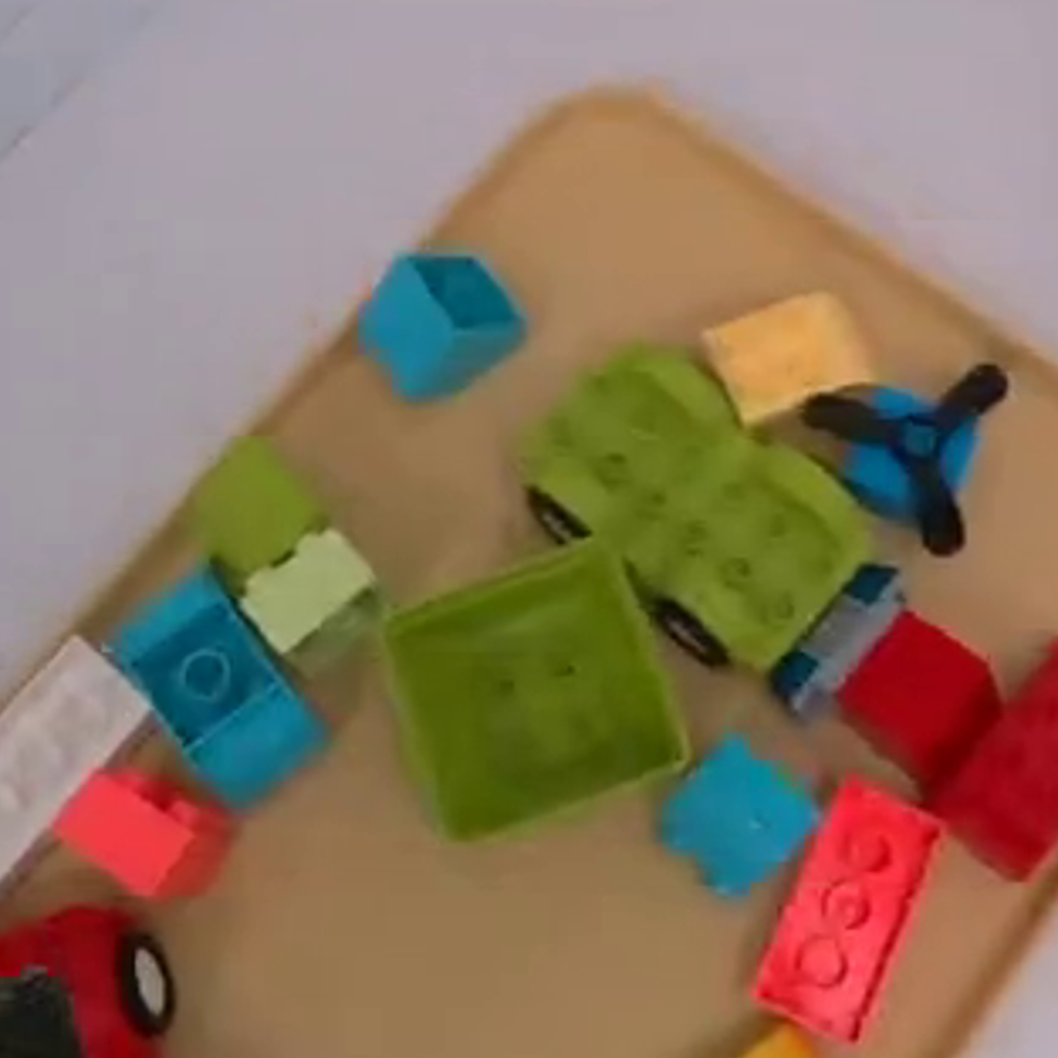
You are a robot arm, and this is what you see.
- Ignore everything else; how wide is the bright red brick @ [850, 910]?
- I'd put it at 3 centimeters.
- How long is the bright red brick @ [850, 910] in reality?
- My estimate is 6 centimeters.
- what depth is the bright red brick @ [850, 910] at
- Its depth is about 35 centimeters.
